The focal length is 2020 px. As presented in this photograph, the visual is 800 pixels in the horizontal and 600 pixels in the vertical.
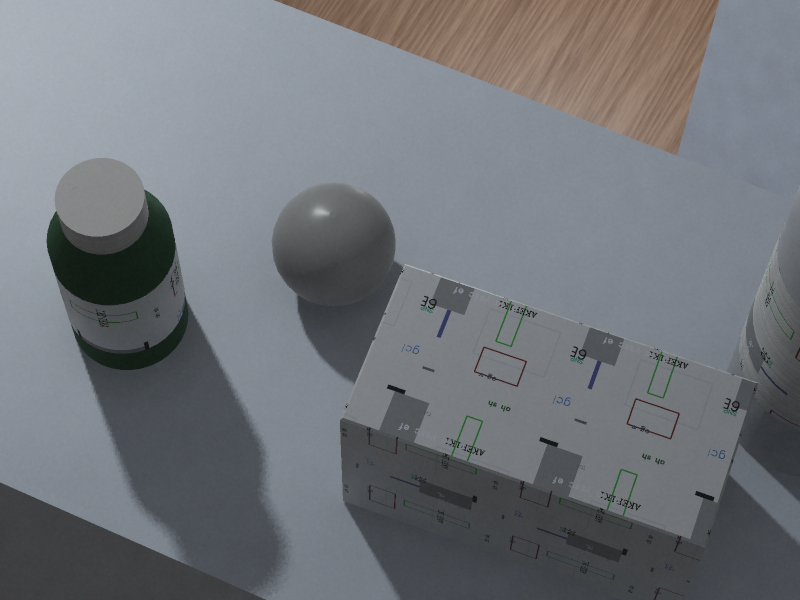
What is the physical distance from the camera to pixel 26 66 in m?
0.805

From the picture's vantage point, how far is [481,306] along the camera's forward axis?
675 mm

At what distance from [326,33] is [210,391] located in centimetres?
16.2

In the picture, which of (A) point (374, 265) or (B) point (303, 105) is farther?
(B) point (303, 105)

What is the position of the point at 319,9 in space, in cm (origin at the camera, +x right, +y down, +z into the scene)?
(-6.0, -21.7, 150.4)

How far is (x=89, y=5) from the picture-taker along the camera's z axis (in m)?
0.818

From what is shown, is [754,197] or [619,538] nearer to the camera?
[619,538]

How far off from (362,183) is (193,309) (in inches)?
3.29

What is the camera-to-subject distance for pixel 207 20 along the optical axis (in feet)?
2.677

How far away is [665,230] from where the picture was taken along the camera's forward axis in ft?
2.548

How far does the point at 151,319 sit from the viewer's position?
71.8cm

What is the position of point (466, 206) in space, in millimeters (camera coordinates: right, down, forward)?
(26, -36, 780)

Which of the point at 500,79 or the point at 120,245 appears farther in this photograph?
the point at 500,79

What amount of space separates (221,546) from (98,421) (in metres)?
0.067

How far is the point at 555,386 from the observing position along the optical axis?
2.174 feet

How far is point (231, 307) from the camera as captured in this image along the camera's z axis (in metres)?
0.760

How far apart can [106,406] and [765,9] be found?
0.379 m
